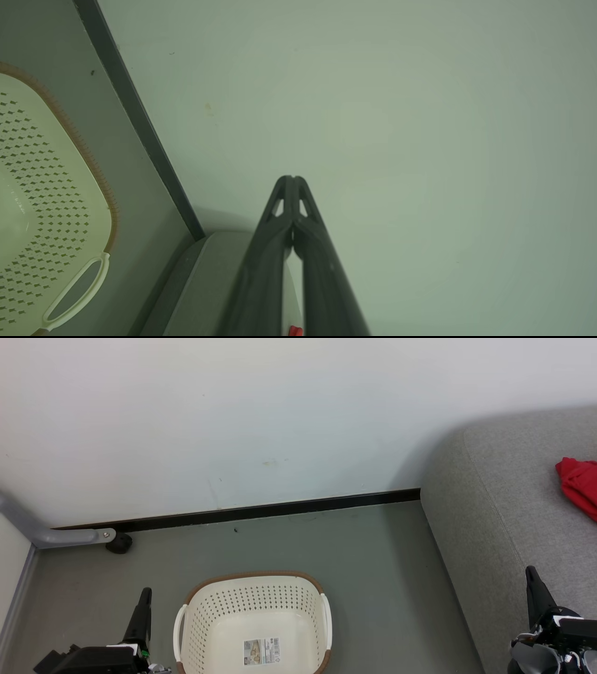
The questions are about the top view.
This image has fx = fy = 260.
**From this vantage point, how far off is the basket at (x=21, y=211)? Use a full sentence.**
The estimated depth of the basket at (x=21, y=211) from the camera is 0.354 m.

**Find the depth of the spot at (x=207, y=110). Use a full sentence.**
The distance between the camera and the spot at (x=207, y=110) comes out to 0.559 m.

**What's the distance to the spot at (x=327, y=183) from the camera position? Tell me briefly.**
The spot at (x=327, y=183) sits 0.649 m from the camera.

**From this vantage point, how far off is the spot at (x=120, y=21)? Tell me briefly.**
The depth of the spot at (x=120, y=21) is 0.465 m.

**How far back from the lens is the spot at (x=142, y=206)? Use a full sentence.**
The estimated depth of the spot at (x=142, y=206) from the camera is 0.648 m.

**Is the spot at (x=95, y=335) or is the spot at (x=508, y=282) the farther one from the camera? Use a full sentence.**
Between the spot at (x=95, y=335) and the spot at (x=508, y=282), the one lying at greater depth is the spot at (x=508, y=282).

